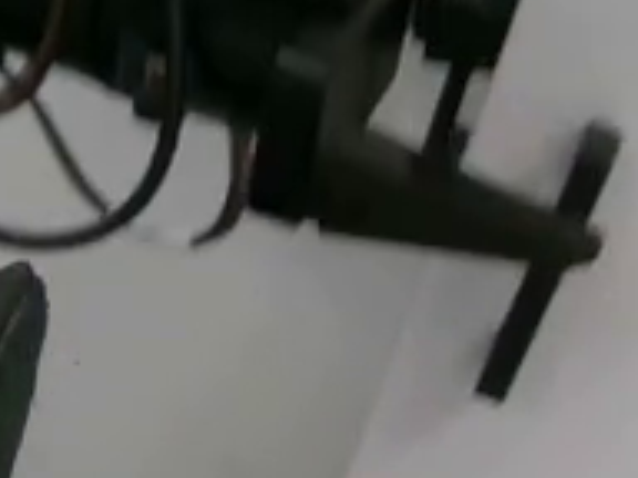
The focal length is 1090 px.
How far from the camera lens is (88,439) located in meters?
0.785

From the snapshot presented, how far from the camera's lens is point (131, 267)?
2.277 ft

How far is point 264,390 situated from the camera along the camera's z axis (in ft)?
2.122

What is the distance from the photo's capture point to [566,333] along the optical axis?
396mm

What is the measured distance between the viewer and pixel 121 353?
728 millimetres

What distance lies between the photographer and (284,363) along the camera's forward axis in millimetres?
630

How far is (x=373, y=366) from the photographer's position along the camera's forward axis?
589 millimetres

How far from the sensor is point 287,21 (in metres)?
0.310

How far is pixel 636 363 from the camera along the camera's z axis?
1.277 feet
